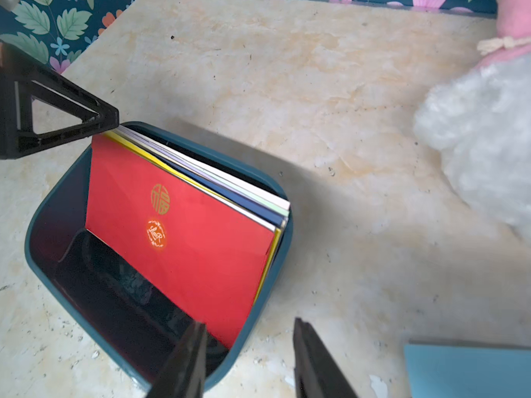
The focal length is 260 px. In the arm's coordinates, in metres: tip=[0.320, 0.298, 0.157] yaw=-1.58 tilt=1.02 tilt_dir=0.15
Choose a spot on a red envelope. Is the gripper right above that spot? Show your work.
Red envelope: at (180, 252)
Going straight down, the gripper lands at: (283, 349)
Offset right in the picture: about -0.077 m
Offset up in the picture: about 0.065 m
Picture right, in the arm's axes = (cos(yaw), sin(yaw)) = (cos(-1.58), sin(-1.58)) = (-0.009, -1.000)
Picture up, in the arm's axes = (-sin(yaw), cos(yaw)) = (1.000, -0.009)
Move = offset right * picture right + offset up * picture up = -0.077 * (-0.009, -1.000) + 0.065 * (1.000, -0.009) = (0.066, 0.076) m
Goal = tip + move = (0.320, 0.298) + (0.066, 0.076) = (0.386, 0.374) m
Length of the move = sqrt(0.066^2 + 0.076^2) = 0.101 m
Lined up (within 0.02 m)? 0.101 >= 0.02, so no
